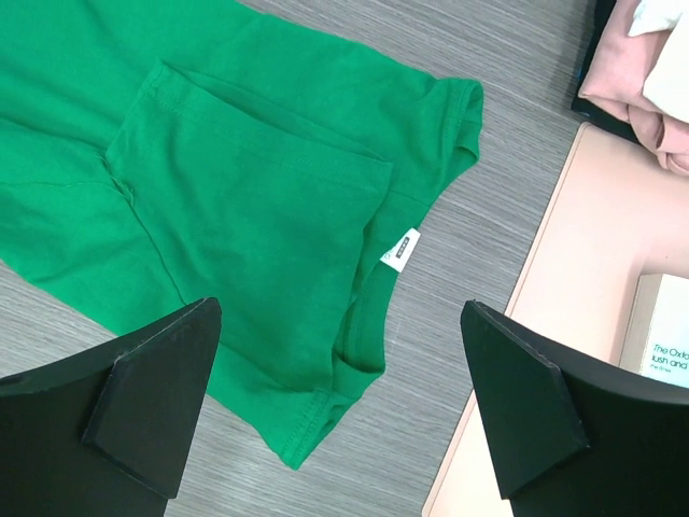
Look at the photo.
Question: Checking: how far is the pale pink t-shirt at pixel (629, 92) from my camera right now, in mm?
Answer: About 256 millimeters

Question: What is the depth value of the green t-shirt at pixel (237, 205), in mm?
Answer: About 269 millimeters

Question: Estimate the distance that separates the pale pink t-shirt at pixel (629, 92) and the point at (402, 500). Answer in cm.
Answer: About 30.2 centimeters

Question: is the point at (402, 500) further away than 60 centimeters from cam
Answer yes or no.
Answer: No

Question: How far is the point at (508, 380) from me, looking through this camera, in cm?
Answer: About 10.8 centimeters

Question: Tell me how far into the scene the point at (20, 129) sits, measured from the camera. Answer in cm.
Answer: About 25.7 centimeters

